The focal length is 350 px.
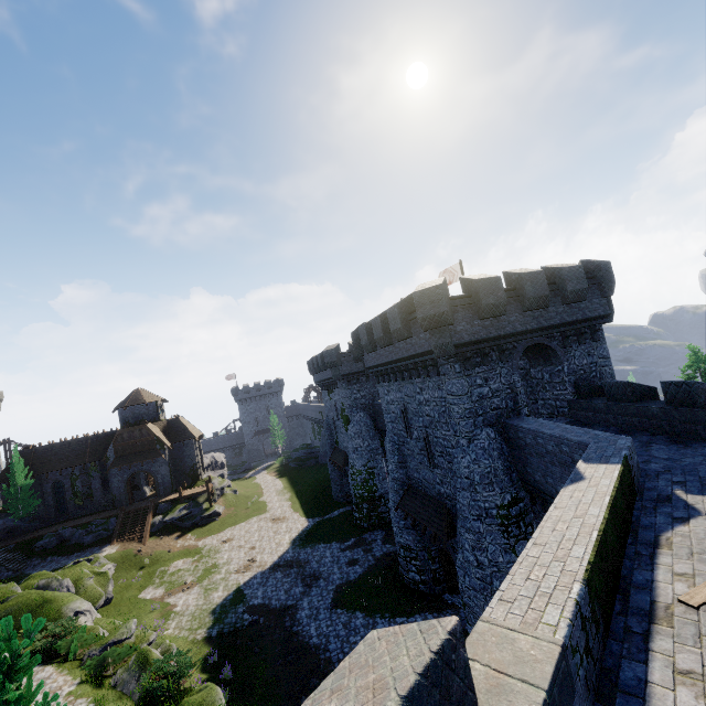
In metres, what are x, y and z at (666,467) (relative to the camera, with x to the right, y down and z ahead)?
(9.05, 3.29, 10.18)

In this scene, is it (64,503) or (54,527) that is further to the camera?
(64,503)

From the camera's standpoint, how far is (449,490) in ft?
59.0

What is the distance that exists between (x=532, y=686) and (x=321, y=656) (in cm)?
1960

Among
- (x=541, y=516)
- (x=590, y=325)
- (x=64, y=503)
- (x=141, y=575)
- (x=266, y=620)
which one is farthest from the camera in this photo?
(x=64, y=503)

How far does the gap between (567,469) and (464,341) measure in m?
6.28

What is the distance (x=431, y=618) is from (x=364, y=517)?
13927 mm

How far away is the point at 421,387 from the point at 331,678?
15940 millimetres

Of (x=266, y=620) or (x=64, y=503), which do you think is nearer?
(x=266, y=620)

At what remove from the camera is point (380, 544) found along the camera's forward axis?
1145 inches

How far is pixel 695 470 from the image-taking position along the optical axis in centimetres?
960

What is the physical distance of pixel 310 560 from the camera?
28.5 m

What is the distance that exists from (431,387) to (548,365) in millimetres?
6494

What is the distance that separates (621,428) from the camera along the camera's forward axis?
1477 centimetres

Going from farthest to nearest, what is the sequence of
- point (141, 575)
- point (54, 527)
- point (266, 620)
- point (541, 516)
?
point (54, 527)
point (141, 575)
point (266, 620)
point (541, 516)

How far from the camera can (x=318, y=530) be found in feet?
112

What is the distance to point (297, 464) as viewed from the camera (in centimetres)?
6397

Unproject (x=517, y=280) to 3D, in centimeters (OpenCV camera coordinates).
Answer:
(790, -346, 1691)

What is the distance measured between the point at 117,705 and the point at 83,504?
118 feet

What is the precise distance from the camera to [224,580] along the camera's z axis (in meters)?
27.6

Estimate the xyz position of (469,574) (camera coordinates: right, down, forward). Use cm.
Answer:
(516, 980, 1565)

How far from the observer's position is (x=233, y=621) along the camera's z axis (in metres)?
22.3

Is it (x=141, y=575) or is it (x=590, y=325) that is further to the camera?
(x=141, y=575)
